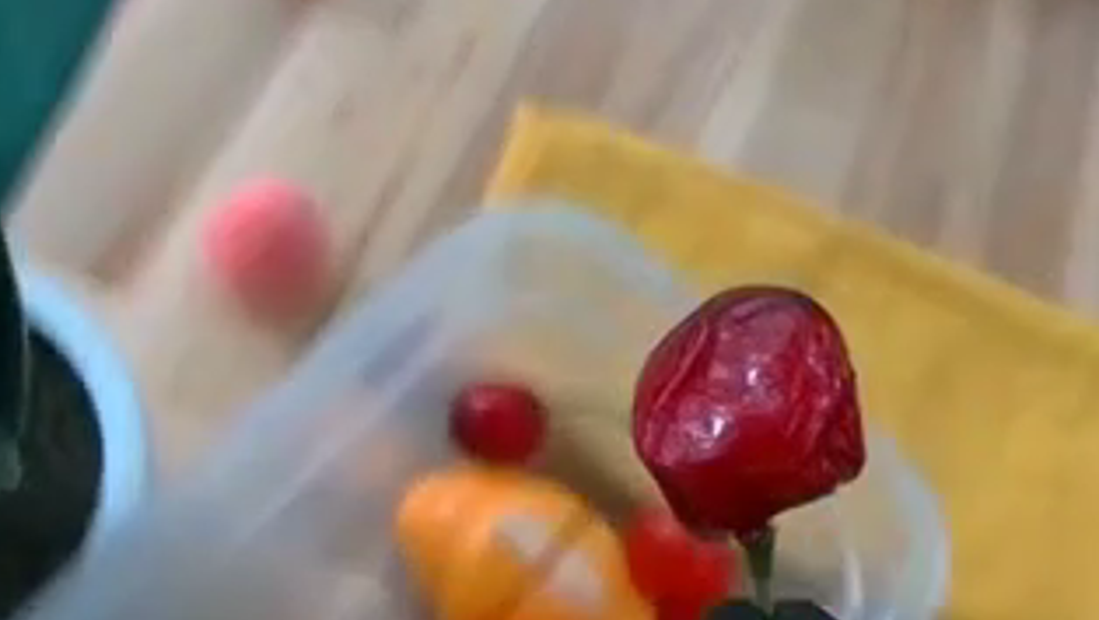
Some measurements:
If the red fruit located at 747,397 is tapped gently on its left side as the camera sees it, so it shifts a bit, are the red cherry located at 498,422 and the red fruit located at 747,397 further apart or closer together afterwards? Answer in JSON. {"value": "further apart"}
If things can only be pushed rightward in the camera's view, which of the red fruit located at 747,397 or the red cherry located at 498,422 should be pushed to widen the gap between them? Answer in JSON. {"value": "the red fruit"}
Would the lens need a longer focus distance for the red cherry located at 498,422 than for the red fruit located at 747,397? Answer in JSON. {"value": "yes"}
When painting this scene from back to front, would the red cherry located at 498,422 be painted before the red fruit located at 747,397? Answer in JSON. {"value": "yes"}
